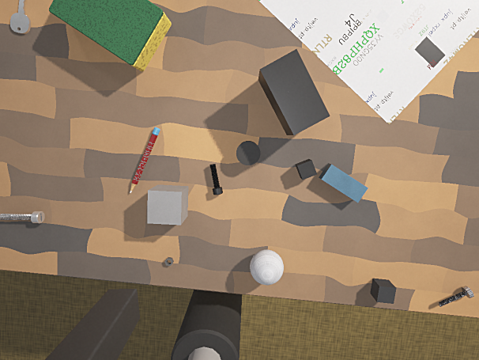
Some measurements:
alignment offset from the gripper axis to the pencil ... 15.2 centimetres to the left / 0.4 centimetres up
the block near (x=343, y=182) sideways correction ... 9.2 centimetres to the right
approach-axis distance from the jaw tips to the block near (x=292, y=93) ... 23.8 centimetres
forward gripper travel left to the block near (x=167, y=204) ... 25.5 centimetres
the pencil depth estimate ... 37.6 centimetres
